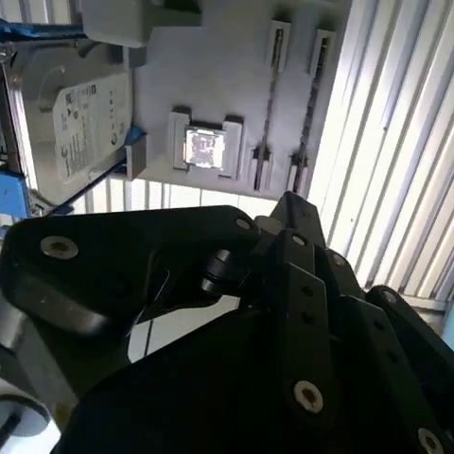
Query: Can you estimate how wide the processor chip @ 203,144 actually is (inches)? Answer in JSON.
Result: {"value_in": 1.4}
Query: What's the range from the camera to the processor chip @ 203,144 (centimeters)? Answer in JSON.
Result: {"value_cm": 33.4}
